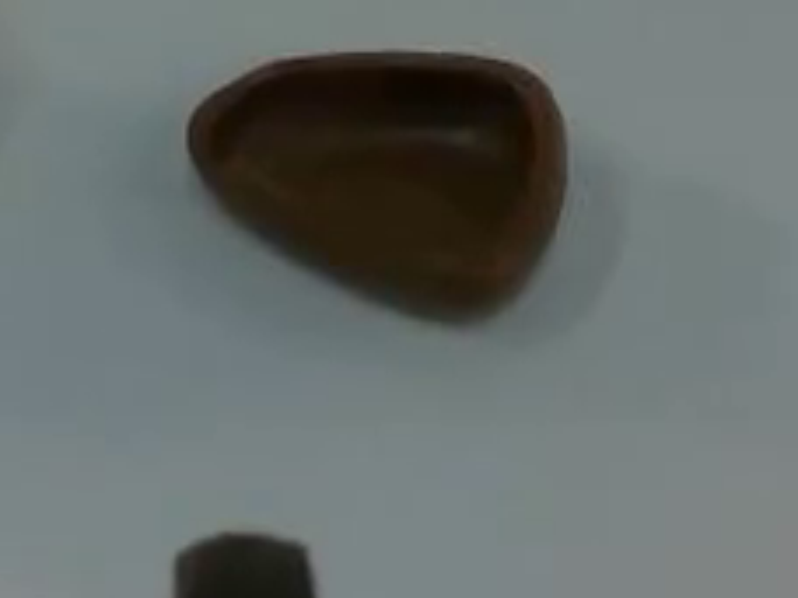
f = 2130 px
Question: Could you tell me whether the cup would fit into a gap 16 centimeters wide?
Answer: Yes

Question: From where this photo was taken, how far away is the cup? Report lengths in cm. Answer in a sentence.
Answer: The depth is 54.1 centimeters.

